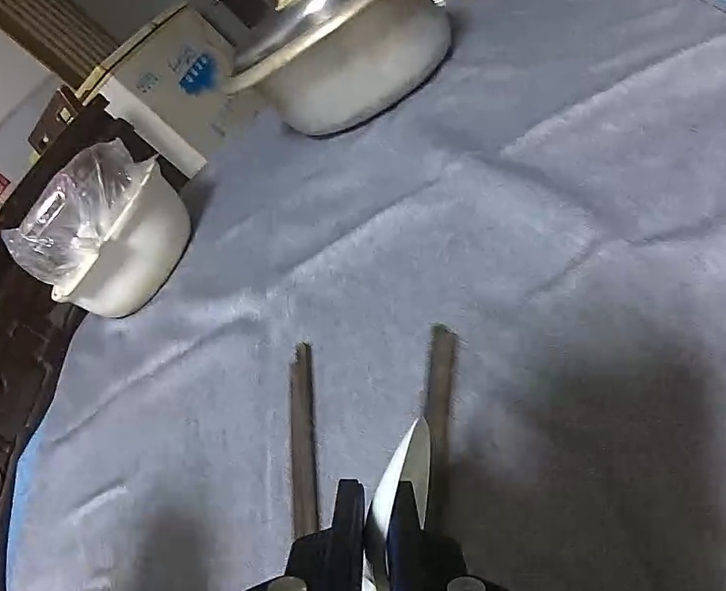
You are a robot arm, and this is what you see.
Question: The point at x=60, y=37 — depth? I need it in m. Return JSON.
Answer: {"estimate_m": 2.058}

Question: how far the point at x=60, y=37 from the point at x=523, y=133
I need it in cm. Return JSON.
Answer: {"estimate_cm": 287.8}

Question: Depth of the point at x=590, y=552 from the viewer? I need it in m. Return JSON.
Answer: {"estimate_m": 0.124}

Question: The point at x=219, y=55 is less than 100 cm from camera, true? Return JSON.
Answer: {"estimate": false}

